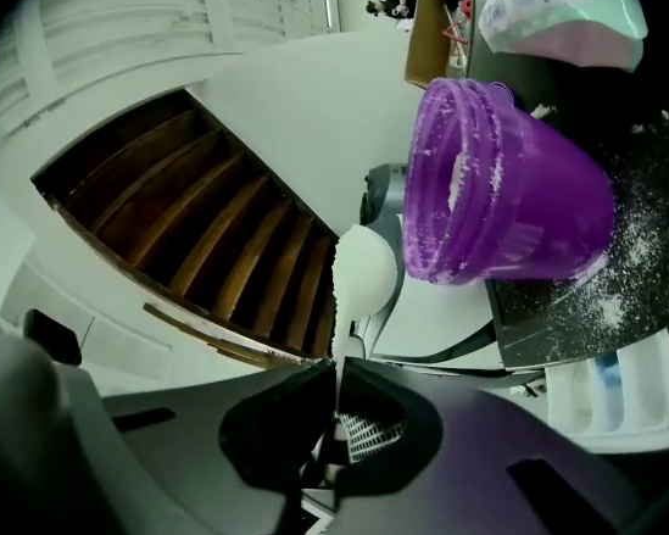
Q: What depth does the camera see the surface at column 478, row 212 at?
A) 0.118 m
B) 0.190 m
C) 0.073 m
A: C
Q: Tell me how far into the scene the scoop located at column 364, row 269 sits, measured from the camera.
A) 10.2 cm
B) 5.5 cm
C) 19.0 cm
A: A
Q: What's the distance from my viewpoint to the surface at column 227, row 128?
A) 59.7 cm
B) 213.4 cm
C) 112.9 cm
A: C
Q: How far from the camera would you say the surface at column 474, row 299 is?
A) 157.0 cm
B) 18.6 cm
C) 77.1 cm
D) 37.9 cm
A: D
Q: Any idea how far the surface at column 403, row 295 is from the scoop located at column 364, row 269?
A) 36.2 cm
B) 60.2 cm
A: A
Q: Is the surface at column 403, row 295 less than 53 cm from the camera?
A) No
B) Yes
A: B
